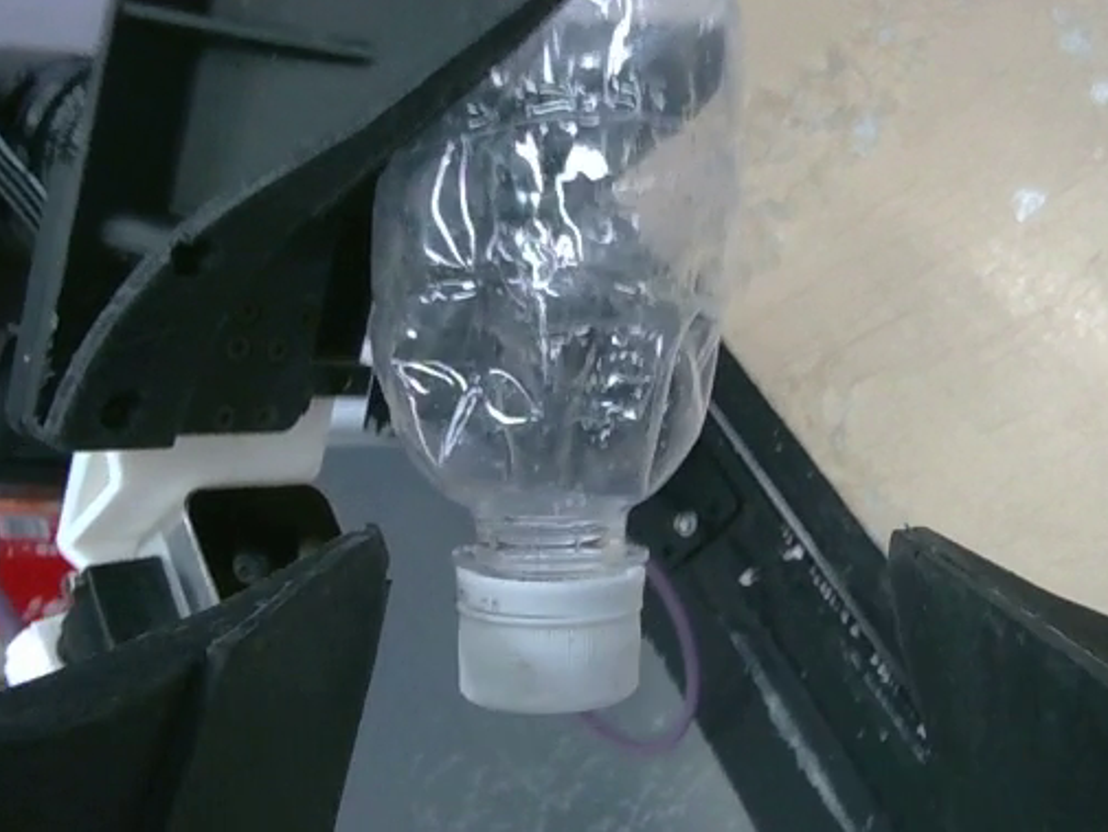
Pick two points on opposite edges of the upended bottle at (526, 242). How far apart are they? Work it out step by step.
Real size ≈ 5.9 cm
Endpoints: (376, 239), (727, 248)
Size in the image = √((727 − 376)² + (248 − 239)²) = 351 px
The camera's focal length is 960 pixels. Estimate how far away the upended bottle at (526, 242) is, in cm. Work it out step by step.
Distance from the camera = focal length × real size ÷ size in the image = 960 × 5.9 ÷ 351 = 16.1 cm
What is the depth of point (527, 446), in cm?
15.2
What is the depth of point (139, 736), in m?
0.070
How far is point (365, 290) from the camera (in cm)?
21.5
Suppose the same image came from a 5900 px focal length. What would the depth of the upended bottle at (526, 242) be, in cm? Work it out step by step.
Distance from the camera = focal length × real size ÷ size in the image = 5900 × 5.9 ÷ 351 = 99.2 cm
